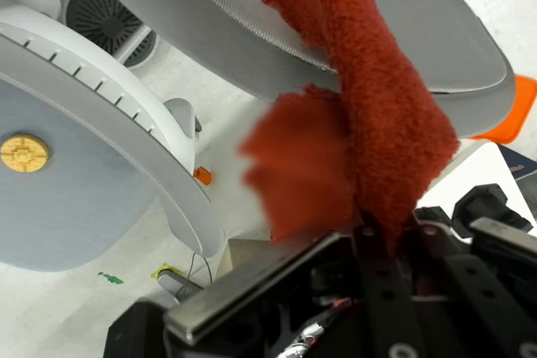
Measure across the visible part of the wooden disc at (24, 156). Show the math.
True span ≈ 7.3 cm
Edge pixels: (24, 134), (24, 172)
Span in the image = 172 - 134 = 38 px
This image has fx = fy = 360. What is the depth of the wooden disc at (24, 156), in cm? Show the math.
Depth = focal length * true span / span in the image = 360 * 7.3 / 38 = 69.2 cm
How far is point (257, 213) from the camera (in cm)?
143.0
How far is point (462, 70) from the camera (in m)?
0.353
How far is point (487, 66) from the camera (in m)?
0.360
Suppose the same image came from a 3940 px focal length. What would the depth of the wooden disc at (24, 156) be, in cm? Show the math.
Depth = focal length * true span / span in the image = 3940 * 7.3 / 38 = 756.9 cm
